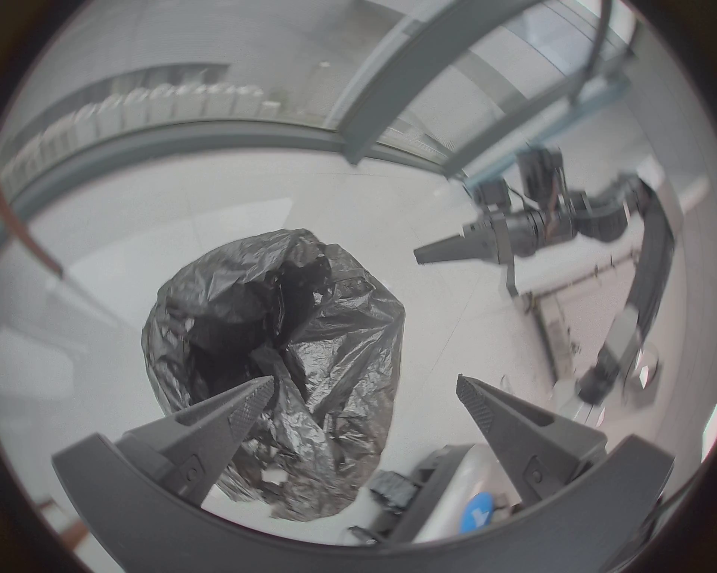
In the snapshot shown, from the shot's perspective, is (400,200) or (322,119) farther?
(400,200)

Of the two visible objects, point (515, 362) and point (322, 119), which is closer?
point (322, 119)

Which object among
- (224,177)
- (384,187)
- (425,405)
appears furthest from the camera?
(384,187)

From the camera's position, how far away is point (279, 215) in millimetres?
475

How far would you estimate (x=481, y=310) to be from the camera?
1062mm

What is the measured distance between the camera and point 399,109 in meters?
0.558

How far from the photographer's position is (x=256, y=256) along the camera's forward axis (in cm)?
16.2

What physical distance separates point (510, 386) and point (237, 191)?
177.7 cm

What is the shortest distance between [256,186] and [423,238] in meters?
0.746

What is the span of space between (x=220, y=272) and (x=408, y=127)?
126.5 cm

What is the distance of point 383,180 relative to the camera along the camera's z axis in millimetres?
896

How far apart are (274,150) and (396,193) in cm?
61.0

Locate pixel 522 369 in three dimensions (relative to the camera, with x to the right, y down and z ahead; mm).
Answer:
(1467, 745, 1350)

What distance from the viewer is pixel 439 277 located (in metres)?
0.867

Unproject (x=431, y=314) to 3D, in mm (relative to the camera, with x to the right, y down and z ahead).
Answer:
(277, 106, 722)

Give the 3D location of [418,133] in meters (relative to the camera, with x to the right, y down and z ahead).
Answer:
(0.381, -0.985, 1.015)

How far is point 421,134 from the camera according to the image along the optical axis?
3.397 ft

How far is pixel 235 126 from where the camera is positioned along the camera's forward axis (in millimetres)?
411

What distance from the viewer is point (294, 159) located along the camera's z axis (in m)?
0.577

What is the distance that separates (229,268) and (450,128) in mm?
1652

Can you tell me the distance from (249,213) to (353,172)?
52.1 centimetres

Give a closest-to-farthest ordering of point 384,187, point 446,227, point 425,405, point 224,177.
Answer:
point 224,177
point 425,405
point 384,187
point 446,227

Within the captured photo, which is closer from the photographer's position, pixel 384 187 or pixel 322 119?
pixel 322 119
